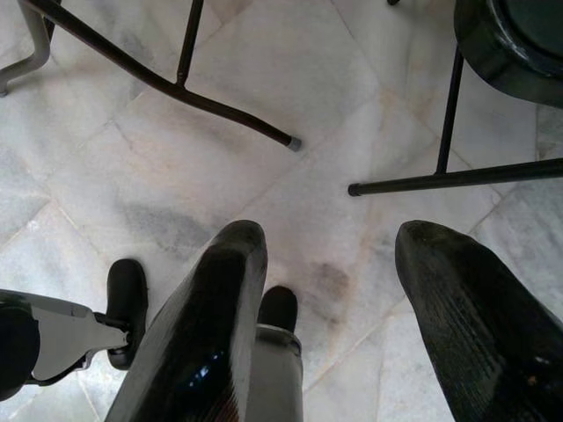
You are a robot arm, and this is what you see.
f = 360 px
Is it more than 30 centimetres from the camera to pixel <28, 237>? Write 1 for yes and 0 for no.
1

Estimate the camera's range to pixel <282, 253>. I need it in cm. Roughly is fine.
67 centimetres

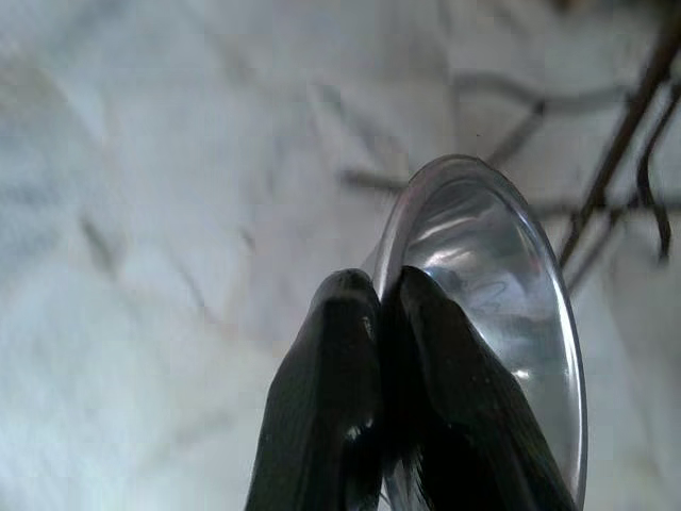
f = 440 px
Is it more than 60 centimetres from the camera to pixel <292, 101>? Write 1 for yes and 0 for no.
1

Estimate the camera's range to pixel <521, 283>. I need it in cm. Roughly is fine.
17 centimetres

